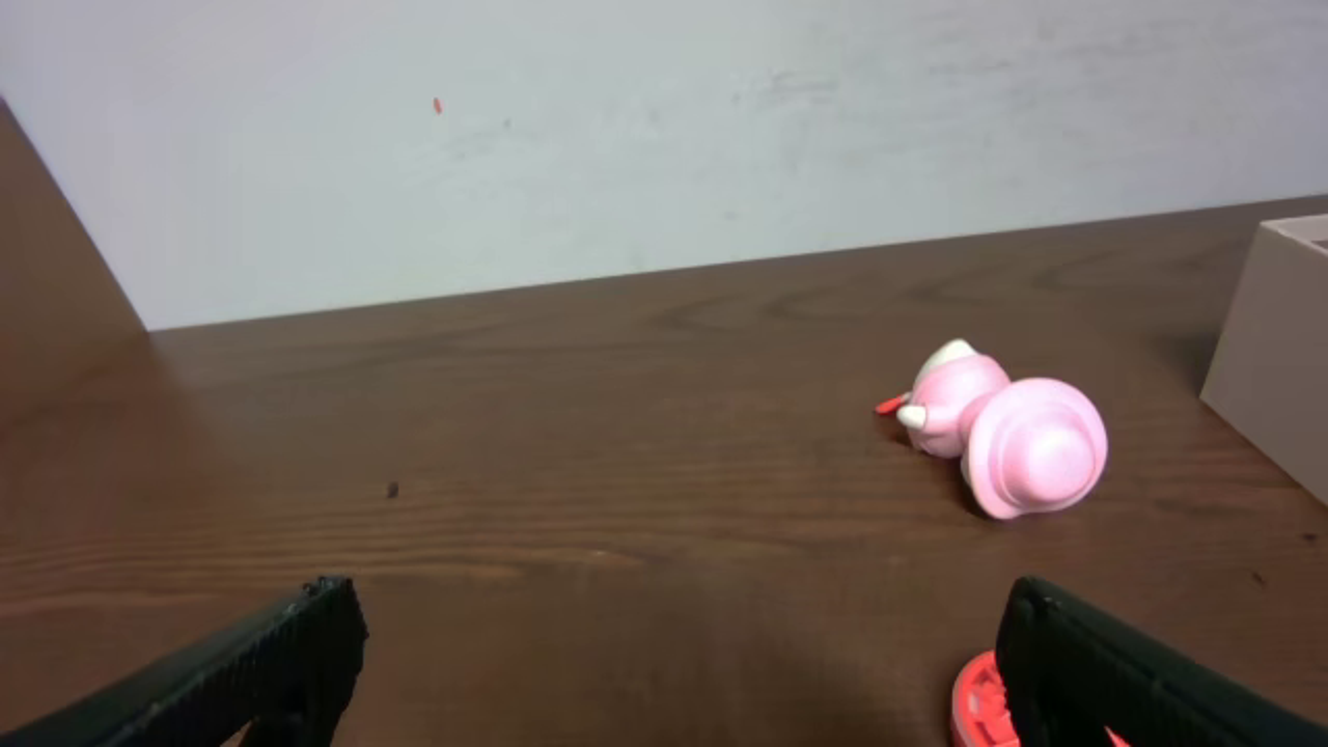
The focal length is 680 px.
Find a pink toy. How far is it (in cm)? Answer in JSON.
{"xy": [1026, 432], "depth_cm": 29.3}
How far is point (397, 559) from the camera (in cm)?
35.3
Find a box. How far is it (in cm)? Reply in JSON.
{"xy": [1266, 386], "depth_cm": 32.1}
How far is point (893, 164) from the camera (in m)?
0.56
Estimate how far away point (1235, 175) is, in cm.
55.5
